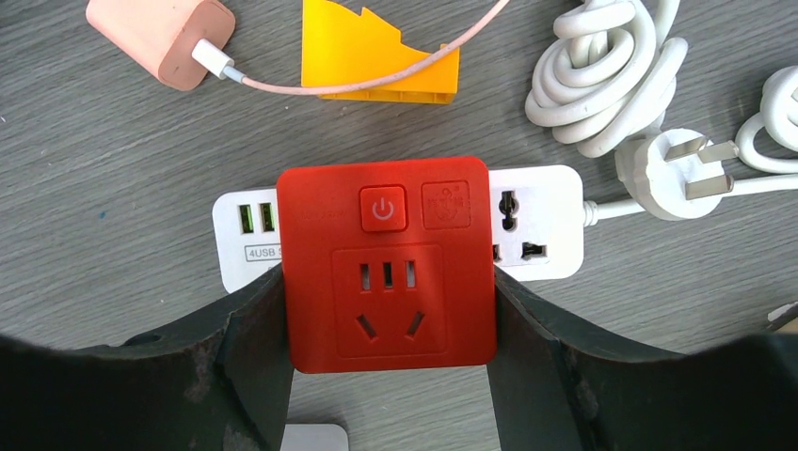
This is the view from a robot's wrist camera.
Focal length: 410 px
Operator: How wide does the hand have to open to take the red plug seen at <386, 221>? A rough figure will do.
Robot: 6 centimetres
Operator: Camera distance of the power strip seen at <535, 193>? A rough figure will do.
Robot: 17 centimetres
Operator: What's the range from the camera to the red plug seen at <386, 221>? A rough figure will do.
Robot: 11 centimetres
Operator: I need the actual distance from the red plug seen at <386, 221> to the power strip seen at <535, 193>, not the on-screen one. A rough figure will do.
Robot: 8 centimetres
